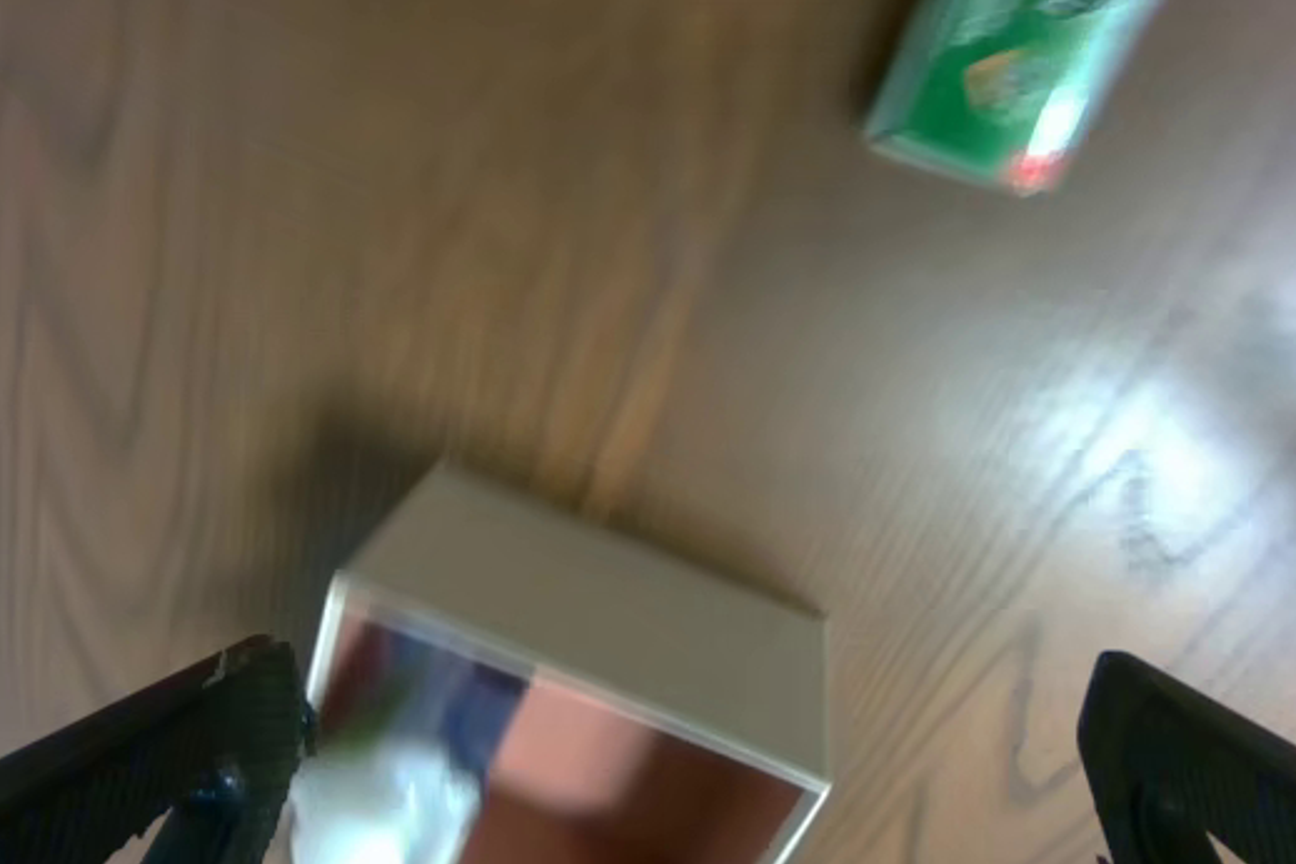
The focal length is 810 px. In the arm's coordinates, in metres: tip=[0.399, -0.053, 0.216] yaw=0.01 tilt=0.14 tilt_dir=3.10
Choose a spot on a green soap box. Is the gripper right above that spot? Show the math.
Green soap box: at (1020, 33)
Spot straight below the gripper: (772, 262)
Offset right in the picture ≈ 0.069 m
Offset up in the picture ≈ 0.077 m
Picture right, in the arm's axes = (cos(yaw), sin(yaw)) = (cos(0.01), sin(0.01)) = (1.000, 0.010)
Picture up, in the arm's axes = (-sin(yaw), cos(yaw)) = (-0.010, 1.000)
Move = offset right × picture right + offset up × picture up = 0.069 × (1.000, 0.010) + 0.077 × (-0.010, 1.000) = (0.068, 0.078) m
Goal = tip + move = (0.399, -0.053) + (0.068, 0.078) = (0.467, 0.025) m
Length of the move = √(0.068² + 0.078²) = 0.103 m
Lined up (within 0.02 m)? 0.103 ≥ 0.02, so no
